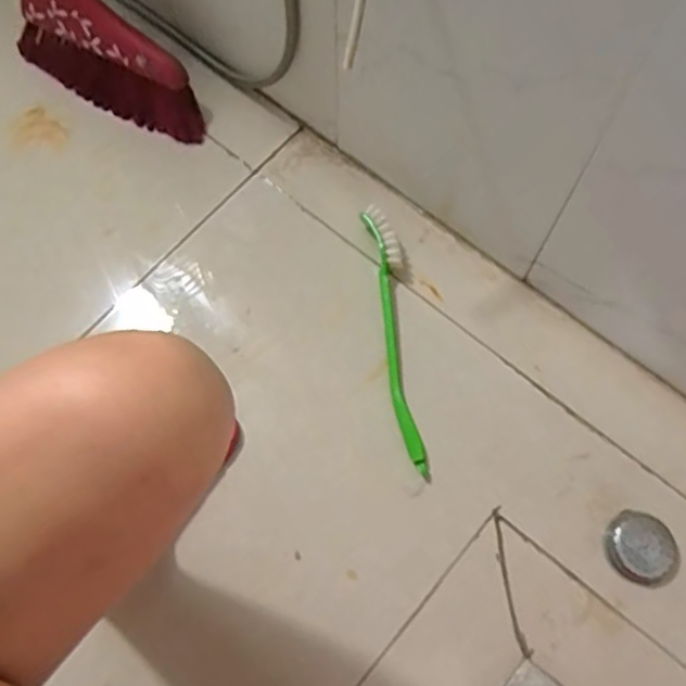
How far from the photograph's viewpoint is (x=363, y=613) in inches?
29.71

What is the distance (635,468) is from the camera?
2.648 ft

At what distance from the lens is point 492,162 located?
0.75m

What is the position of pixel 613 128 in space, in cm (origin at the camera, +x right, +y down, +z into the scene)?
(23.0, -18.2, 59.4)

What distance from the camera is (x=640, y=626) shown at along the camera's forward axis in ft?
2.45

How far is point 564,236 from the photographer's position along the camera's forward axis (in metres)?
0.76

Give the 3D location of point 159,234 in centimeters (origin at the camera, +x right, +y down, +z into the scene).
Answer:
(-23.8, -14.0, 90.2)

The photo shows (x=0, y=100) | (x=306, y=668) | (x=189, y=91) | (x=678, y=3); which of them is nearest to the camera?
(x=678, y=3)

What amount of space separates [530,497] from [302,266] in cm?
39.3

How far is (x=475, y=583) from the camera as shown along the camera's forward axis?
0.76 metres

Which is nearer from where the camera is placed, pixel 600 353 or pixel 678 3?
pixel 678 3

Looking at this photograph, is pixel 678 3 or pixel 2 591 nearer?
pixel 2 591

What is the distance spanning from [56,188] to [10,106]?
0.581 ft

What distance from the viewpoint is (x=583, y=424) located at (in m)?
0.82

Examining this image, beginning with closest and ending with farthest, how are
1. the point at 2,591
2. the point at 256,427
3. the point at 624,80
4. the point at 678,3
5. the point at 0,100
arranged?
the point at 2,591 → the point at 678,3 → the point at 624,80 → the point at 256,427 → the point at 0,100

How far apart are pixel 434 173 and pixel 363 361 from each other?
243mm

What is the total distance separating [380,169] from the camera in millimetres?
928

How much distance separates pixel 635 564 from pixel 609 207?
0.39 meters

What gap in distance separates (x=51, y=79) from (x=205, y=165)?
27.7 centimetres

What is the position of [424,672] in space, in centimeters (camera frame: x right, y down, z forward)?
(8.6, 34.8, 73.7)

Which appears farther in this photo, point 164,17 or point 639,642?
point 164,17

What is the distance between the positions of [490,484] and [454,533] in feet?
0.23

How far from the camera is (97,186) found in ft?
3.03
